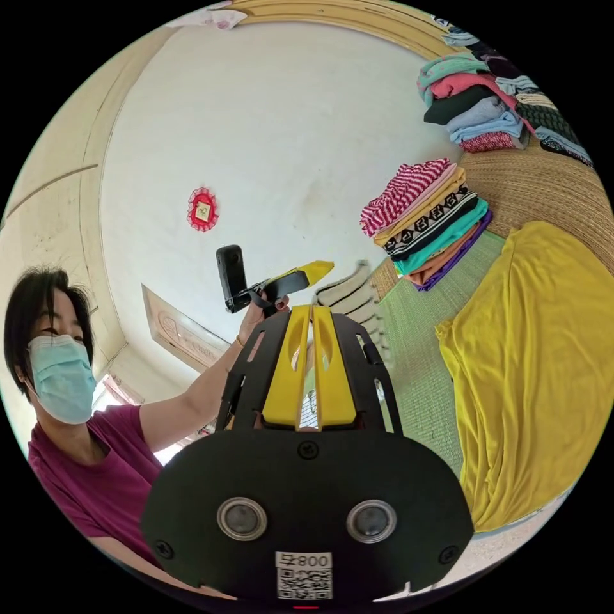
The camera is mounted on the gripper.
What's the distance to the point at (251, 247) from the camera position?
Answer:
about 110.6 cm
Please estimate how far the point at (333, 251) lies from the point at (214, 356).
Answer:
about 198.1 cm
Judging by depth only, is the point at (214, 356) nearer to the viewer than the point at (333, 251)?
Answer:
nope
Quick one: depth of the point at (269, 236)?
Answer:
about 104.1 cm
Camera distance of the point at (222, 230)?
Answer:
about 106.3 cm
